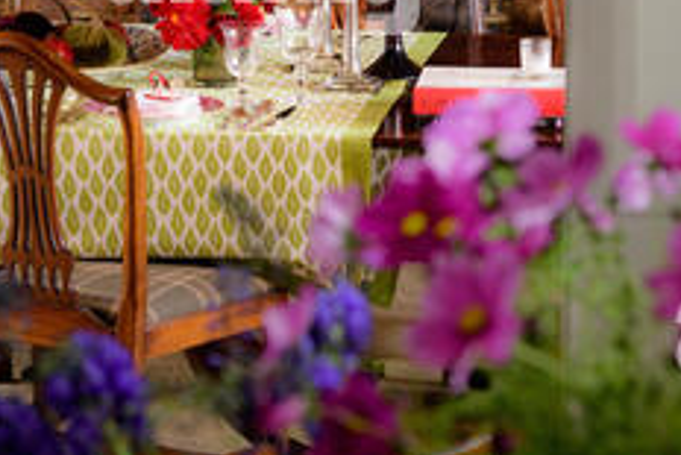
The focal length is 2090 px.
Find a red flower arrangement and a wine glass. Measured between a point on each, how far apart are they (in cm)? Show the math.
Red flower arrangement: pixel (198, 13), depth ≈ 405.3 cm
Wine glass: pixel (300, 39), depth ≈ 401.0 cm
Gap in the image plane ≈ 20.5 cm
Depth gap = 405.3 − 401.0 = 4.3 cm
Total distance = √(gap in the image plane² + depth gap²) = √(20.5² + 4.3²) = 20.9 cm
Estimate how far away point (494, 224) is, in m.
2.200
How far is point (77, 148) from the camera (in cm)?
370.8
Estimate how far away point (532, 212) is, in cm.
217.3
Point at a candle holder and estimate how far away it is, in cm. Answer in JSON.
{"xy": [350, 22], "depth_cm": 404.1}
